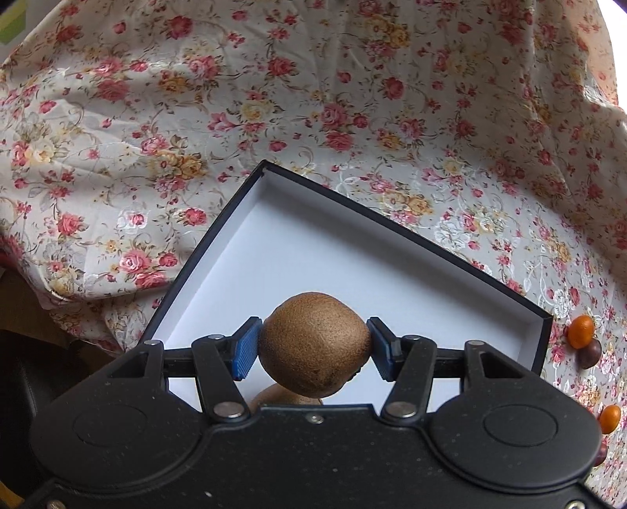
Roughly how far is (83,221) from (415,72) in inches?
14.33

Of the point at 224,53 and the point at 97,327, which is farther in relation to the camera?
the point at 97,327

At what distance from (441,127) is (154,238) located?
13.12 inches

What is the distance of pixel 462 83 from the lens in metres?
0.263

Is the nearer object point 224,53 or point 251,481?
point 251,481

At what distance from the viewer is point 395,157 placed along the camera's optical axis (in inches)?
12.42

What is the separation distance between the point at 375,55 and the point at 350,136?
96mm

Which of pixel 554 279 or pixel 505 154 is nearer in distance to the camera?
pixel 554 279

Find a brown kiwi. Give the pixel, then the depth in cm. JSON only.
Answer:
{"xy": [316, 345], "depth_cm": 11.4}

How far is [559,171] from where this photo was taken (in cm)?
27.9

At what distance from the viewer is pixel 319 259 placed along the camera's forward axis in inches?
10.21

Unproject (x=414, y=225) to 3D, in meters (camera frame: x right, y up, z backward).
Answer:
(0.100, 0.030, -0.286)

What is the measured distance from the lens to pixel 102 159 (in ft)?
0.649

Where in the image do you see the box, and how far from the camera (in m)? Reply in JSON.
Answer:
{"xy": [220, 231], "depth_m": 0.236}

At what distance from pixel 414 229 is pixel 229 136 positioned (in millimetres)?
207

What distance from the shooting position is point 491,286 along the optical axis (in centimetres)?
22.7

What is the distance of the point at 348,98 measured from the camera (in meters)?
0.276

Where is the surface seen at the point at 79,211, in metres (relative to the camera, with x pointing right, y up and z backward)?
(-0.217, 0.040, -0.201)

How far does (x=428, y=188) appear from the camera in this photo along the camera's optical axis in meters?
0.310
